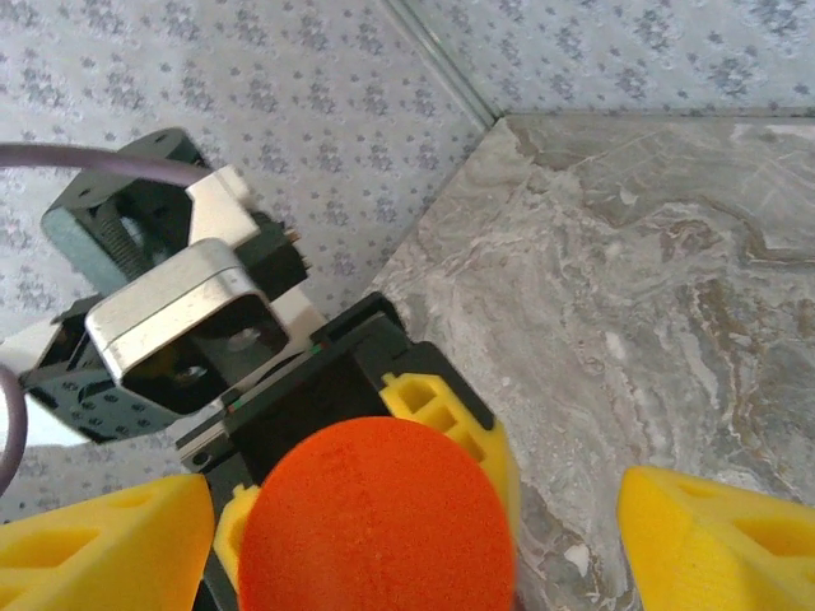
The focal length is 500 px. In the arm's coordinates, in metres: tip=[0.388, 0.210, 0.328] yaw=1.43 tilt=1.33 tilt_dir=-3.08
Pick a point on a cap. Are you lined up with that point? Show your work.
Cap: at (376, 522)
Spot straight below the gripper: (414, 494)
Offset right in the picture ≈ -0.003 m
Offset up in the picture ≈ -0.007 m
Picture right, in the arm's axes = (cos(yaw), sin(yaw)) = (cos(1.43), sin(1.43)) = (0.140, 0.990)
Picture up, in the arm's axes = (-sin(yaw), cos(yaw)) = (-0.990, 0.140)
Move = offset right × picture right + offset up × picture up = -0.003 × (0.140, 0.990) + (-0.007) × (-0.990, 0.140) = (0.007, -0.004) m
New position = tip + move = (0.388, 0.210) + (0.007, -0.004) = (0.395, 0.206) m
Length of the move = √(0.007² + (-0.004)²) = 0.008 m
Lined up (within 0.02 m)? 0.008 < 0.02, so yes
